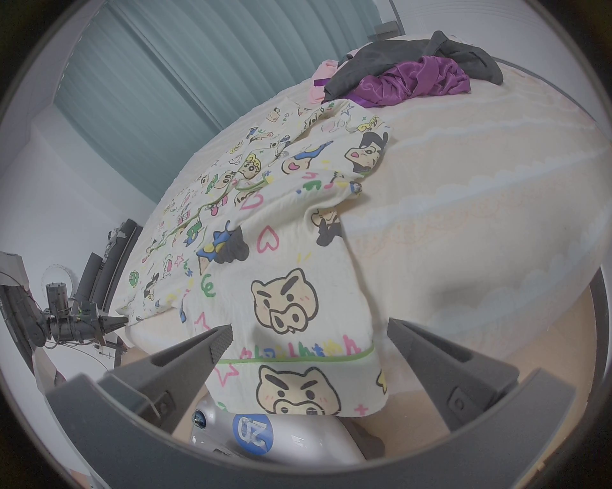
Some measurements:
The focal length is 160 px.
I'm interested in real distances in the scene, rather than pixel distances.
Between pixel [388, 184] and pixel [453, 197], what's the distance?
4.9cm
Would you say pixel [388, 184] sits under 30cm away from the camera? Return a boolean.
true
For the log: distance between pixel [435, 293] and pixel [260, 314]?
9.8cm
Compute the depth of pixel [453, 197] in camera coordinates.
8.6cm
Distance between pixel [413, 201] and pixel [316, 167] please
8.0cm
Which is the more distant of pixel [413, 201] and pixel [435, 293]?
pixel [413, 201]
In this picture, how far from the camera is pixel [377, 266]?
9.1cm
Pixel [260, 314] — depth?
9.2cm
